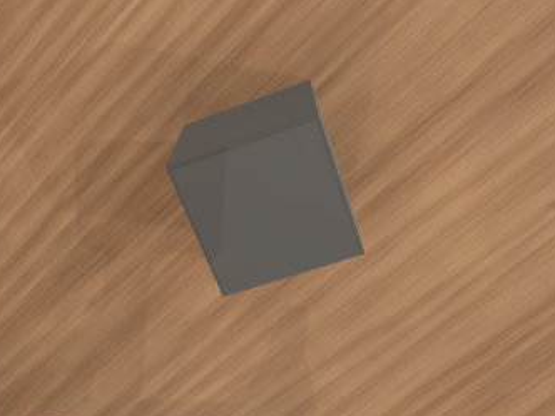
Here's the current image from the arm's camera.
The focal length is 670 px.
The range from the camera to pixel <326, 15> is 225 millimetres.
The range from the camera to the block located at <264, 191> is 198 millimetres.
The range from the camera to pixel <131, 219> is 253 millimetres.
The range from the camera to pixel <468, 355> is 278 millimetres.
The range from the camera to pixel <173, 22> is 225 millimetres.
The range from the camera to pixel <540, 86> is 235 millimetres.
